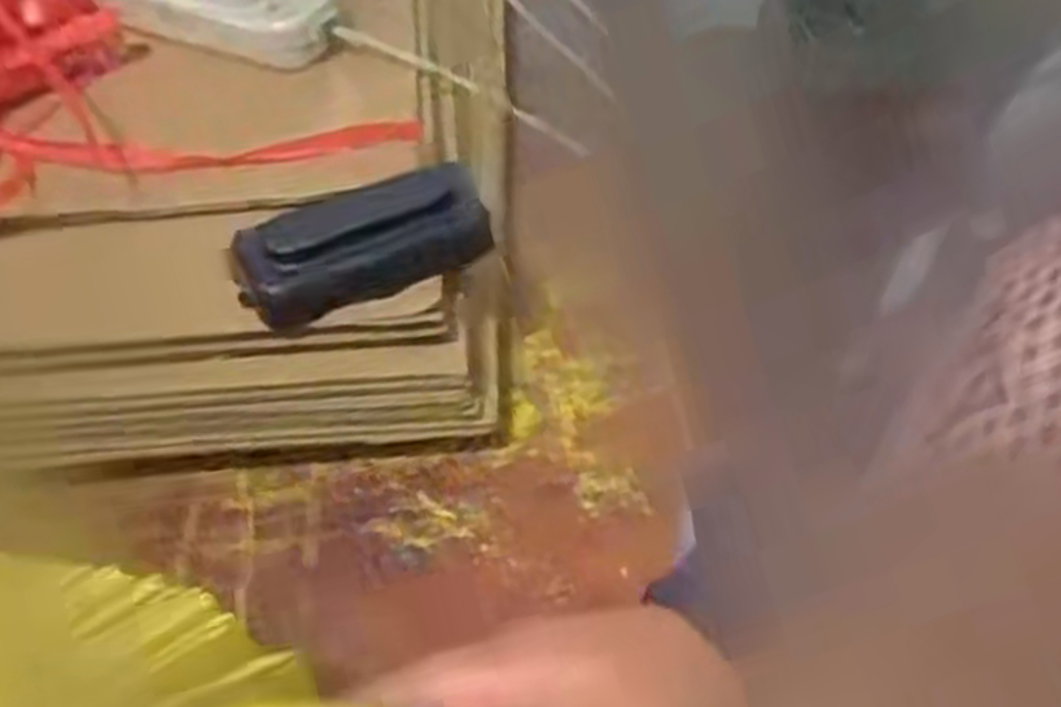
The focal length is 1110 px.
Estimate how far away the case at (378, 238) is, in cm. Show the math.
Edge pixels: (239, 294), (486, 206)
Physical span ≈ 10.8 cm
Span in pixels = √((486 - 239)² + (294 - 206)²) = 262 px
Depth = focal length × physical span / span in pixels = 1110 × 10.8 / 262 = 45.8 cm
